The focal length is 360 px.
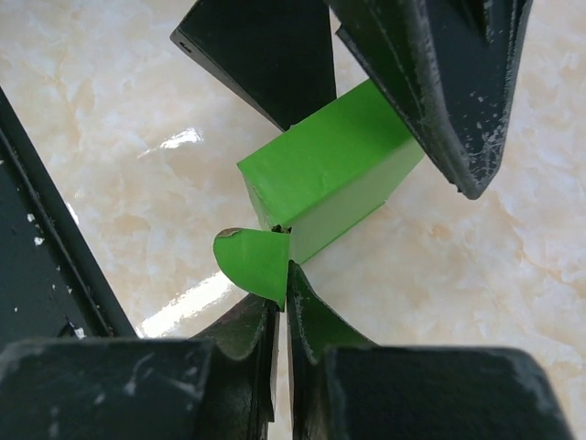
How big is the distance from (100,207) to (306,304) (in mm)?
197

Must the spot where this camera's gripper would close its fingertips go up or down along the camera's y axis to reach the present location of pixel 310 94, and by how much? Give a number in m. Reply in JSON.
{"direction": "up", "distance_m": 0.074}

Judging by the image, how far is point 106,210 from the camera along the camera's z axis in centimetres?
24.0

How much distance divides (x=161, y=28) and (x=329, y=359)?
0.299 metres

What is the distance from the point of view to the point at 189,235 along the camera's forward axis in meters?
0.241

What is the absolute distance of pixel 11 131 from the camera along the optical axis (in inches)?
9.70

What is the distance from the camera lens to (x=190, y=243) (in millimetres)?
240

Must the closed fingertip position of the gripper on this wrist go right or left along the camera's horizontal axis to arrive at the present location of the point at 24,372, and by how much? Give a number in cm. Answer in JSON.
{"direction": "left", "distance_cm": 2.0}

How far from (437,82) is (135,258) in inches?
8.54

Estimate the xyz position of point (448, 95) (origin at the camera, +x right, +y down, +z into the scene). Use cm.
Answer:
(3.3, -2.7, 7.7)

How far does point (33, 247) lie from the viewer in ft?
0.755

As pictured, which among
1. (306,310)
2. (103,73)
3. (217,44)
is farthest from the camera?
(103,73)

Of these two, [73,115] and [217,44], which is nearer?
[217,44]

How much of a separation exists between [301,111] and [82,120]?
0.600 ft

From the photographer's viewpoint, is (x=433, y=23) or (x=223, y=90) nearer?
(x=433, y=23)

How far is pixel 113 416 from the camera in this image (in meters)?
0.029

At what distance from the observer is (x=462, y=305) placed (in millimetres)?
245

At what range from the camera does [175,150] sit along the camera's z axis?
25.1cm

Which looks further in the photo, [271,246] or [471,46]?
[271,246]

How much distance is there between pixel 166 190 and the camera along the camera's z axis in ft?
0.805

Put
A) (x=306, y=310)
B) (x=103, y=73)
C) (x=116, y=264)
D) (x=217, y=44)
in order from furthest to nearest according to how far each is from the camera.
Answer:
(x=103, y=73) > (x=116, y=264) > (x=217, y=44) > (x=306, y=310)

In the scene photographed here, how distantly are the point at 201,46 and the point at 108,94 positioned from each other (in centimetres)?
16.2

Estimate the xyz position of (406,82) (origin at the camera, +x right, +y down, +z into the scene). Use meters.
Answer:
(0.023, -0.028, 0.071)

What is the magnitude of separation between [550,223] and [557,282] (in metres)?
0.043

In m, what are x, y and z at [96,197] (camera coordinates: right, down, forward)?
(-0.133, -0.017, 0.241)

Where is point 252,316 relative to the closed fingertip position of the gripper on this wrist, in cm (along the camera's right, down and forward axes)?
(-0.7, 0.3, -5.9)

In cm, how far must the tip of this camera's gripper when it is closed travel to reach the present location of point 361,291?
10.9
